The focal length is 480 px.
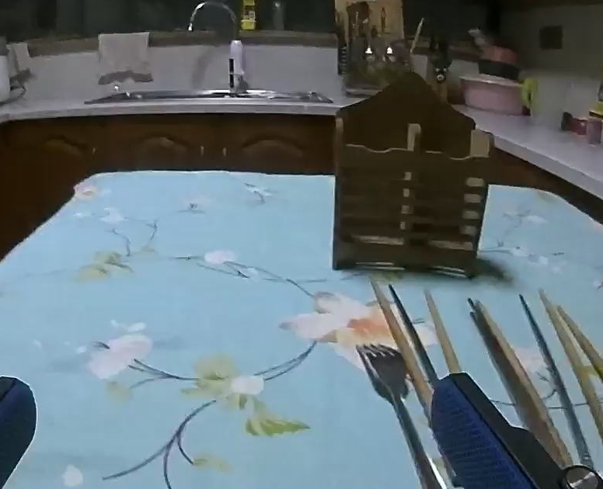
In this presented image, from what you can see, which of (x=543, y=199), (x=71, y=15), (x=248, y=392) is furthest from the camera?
(x=71, y=15)

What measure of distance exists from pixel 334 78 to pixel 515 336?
5.672ft

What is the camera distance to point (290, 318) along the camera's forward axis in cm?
36.2

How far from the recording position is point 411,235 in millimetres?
443

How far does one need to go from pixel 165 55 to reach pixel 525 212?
165.6 centimetres

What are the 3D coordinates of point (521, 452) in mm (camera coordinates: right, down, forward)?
(43, 39, 78)

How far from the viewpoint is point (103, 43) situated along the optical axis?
1771mm

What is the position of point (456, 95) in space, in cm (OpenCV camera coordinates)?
(65.6, -60.5, 185.1)

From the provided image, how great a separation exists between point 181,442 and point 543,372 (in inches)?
9.81

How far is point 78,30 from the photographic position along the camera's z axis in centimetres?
189.1

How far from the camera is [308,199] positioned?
2.176ft

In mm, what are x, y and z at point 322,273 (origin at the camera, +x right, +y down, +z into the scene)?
(19, 27, 443)

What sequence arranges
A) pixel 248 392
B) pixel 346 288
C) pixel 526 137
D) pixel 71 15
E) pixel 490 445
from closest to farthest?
pixel 490 445 < pixel 248 392 < pixel 346 288 < pixel 526 137 < pixel 71 15

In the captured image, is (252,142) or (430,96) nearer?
(430,96)

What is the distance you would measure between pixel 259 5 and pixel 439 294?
71.12 inches

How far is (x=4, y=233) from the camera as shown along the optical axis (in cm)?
139.1

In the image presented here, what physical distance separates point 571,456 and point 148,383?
0.855 feet

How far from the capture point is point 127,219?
0.550m

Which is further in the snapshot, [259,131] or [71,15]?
[71,15]

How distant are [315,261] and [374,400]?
20.3cm

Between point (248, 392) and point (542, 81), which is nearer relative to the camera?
point (248, 392)

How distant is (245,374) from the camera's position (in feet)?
0.965

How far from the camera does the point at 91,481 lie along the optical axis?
0.643ft
